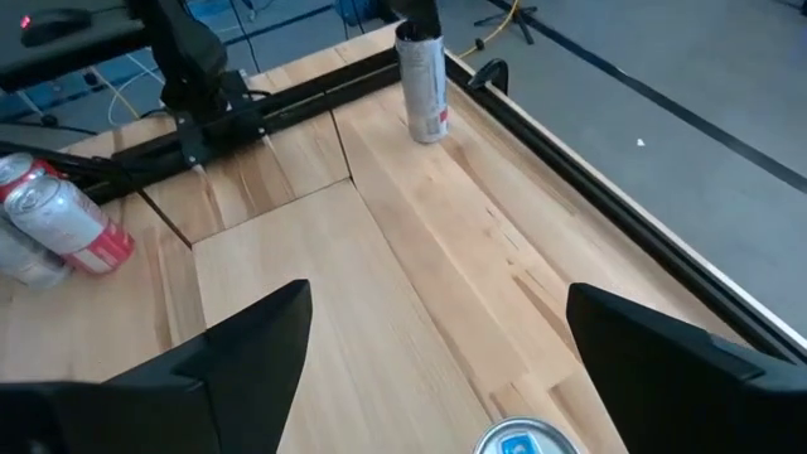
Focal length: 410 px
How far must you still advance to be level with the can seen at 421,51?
0.42 meters in the pointing direction.

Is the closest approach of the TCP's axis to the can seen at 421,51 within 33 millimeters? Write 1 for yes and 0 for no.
0

